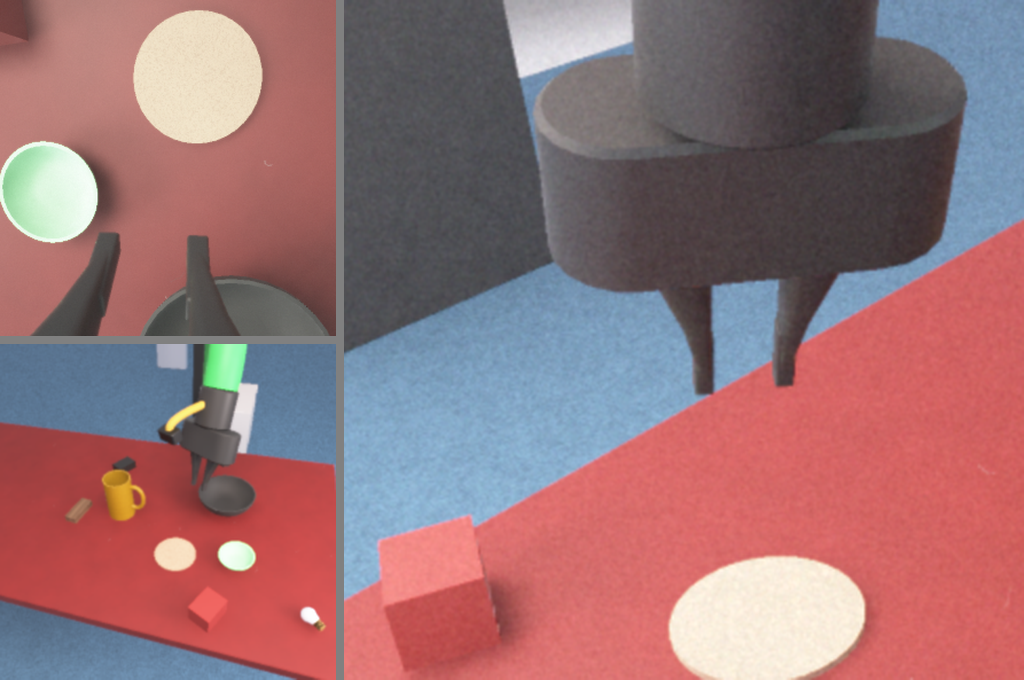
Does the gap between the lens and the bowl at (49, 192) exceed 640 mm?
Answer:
no
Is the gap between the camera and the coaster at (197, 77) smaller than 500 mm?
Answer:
yes
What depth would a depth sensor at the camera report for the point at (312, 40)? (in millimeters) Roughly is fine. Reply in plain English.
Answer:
Its depth is about 268 mm.
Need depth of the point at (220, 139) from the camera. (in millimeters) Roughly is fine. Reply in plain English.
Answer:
Somewhere near 289 mm.
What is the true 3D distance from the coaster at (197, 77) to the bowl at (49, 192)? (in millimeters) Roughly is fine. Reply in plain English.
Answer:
The distance is about 155 mm.
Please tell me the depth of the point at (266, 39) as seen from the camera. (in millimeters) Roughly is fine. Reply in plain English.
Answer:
273 mm, roughly.
